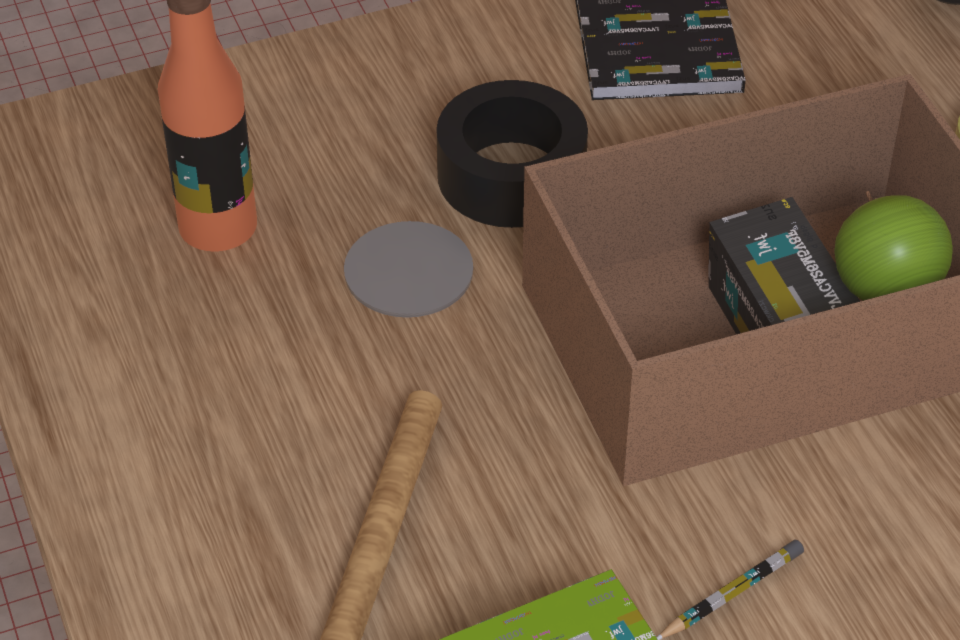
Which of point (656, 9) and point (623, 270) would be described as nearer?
point (623, 270)

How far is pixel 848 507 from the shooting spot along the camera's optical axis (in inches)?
55.69

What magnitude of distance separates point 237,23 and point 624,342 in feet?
5.52

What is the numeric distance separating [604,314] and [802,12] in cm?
51.2

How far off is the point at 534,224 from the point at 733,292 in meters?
0.15

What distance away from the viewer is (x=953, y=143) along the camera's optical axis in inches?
58.46

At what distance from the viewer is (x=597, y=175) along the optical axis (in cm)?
149.1

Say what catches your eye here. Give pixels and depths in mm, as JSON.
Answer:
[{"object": "coaster", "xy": [408, 269], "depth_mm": 1561}]

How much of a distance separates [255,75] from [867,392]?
0.58 metres

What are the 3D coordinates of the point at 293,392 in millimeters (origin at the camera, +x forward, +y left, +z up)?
(1485, 132, -51)

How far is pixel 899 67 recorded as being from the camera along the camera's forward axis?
1.72m

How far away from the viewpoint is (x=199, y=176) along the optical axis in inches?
59.98

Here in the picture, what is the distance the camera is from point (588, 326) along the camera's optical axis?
4.632ft

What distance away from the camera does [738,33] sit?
5.752ft

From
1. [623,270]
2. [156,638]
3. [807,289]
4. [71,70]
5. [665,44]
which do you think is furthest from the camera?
[71,70]

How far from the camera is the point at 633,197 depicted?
59.83 inches

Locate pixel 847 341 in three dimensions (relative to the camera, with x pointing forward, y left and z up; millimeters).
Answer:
(1396, -244, -14)

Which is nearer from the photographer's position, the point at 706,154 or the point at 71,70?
the point at 706,154
